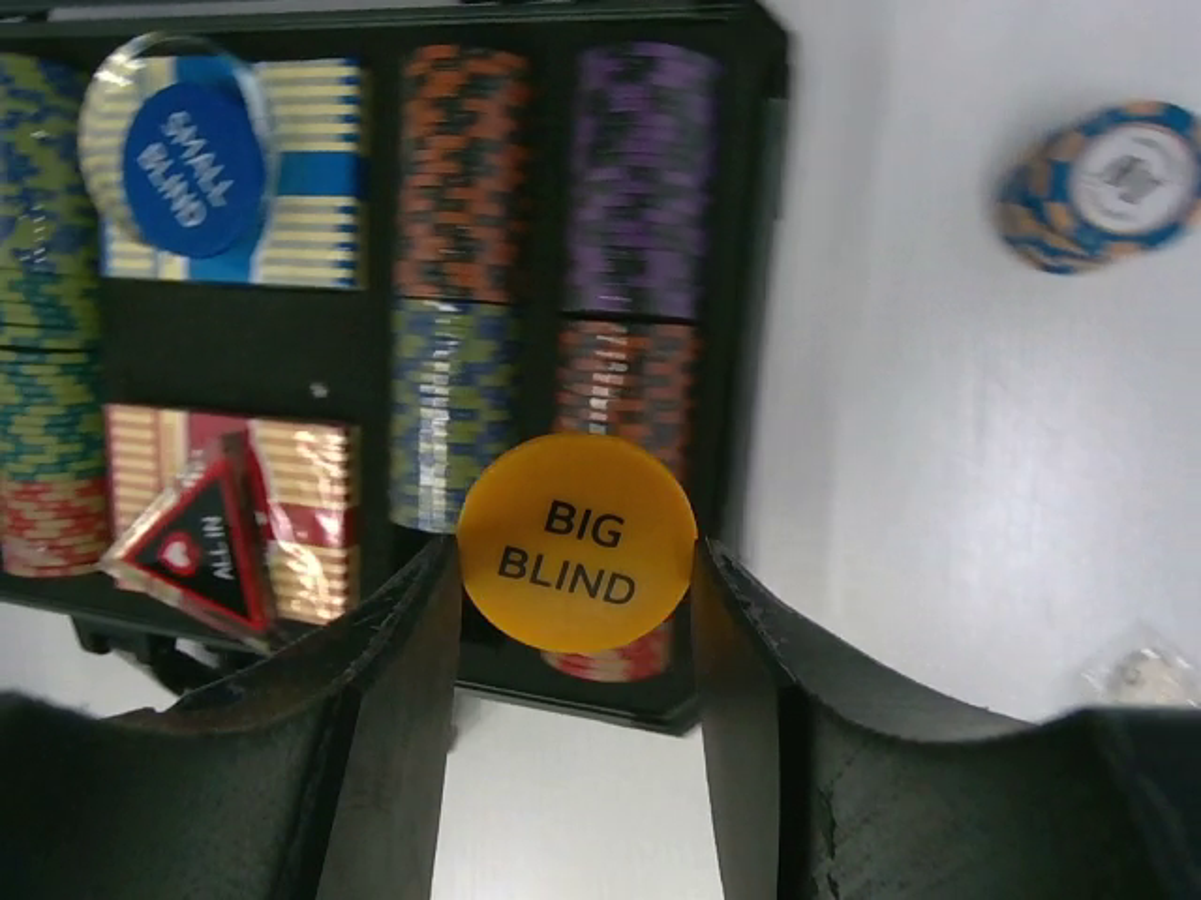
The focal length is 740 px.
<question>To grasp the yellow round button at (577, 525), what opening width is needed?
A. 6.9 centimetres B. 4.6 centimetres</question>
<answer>B. 4.6 centimetres</answer>
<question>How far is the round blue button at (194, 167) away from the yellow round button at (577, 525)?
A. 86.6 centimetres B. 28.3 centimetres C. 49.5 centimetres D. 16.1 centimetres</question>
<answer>D. 16.1 centimetres</answer>
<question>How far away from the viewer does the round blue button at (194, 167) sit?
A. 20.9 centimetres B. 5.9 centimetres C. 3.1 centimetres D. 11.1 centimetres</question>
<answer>A. 20.9 centimetres</answer>
